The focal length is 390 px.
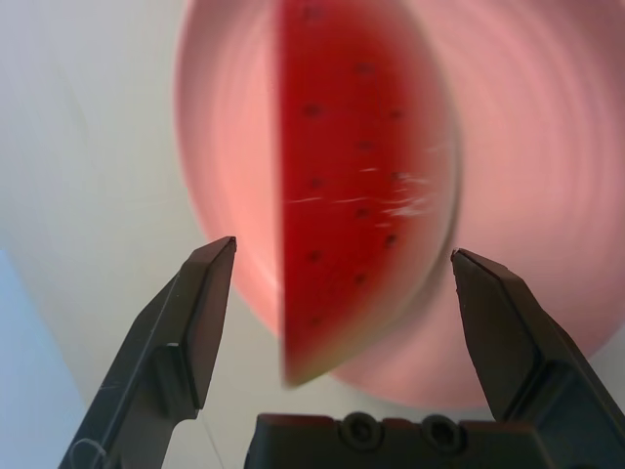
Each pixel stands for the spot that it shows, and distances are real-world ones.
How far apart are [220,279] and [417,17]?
11.0cm

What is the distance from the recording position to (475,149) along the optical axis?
0.456ft

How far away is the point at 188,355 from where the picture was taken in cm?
8.1

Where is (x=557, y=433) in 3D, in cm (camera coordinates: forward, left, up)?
(7.8, -5.0, -4.0)

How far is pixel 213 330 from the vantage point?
0.332ft

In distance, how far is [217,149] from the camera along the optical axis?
0.224 meters

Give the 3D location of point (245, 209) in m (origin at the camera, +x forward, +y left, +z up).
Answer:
(0.227, 0.039, 0.016)

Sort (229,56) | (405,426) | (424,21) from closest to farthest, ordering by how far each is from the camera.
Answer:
(405,426)
(424,21)
(229,56)

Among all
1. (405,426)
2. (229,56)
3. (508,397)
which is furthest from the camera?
(229,56)

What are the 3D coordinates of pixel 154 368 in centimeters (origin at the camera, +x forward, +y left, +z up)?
(7.7, 3.1, -2.6)

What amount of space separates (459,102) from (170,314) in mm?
118

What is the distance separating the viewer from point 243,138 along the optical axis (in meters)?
0.209

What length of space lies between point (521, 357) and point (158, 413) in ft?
0.258

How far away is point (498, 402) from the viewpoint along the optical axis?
0.093 meters

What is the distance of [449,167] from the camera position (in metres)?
0.143

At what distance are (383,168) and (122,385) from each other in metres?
0.105

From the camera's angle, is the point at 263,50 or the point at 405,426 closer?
the point at 405,426

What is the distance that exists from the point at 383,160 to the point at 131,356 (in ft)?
0.332

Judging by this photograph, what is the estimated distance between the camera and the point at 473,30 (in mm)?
125

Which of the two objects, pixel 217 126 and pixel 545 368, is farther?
pixel 217 126

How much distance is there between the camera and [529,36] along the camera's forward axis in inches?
4.56

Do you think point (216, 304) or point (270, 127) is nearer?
point (216, 304)

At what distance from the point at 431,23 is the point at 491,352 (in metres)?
0.108
